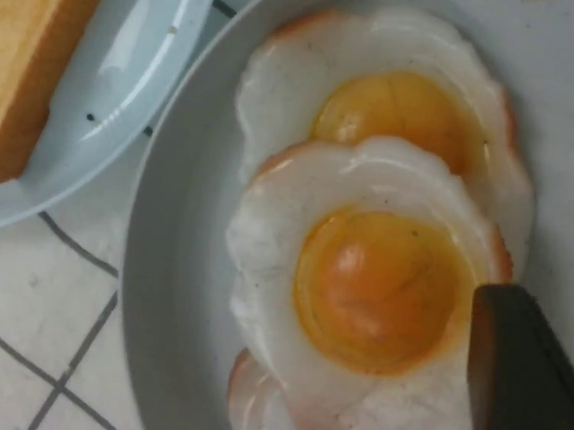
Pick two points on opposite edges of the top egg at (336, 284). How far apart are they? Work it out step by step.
Actual span ≈ 6.1 cm
Endpoints: (234, 284), (480, 284)
Span in the image = 480 − 234 = 246 px
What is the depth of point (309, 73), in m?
0.17
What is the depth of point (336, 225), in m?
0.16
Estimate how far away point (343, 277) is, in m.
0.16
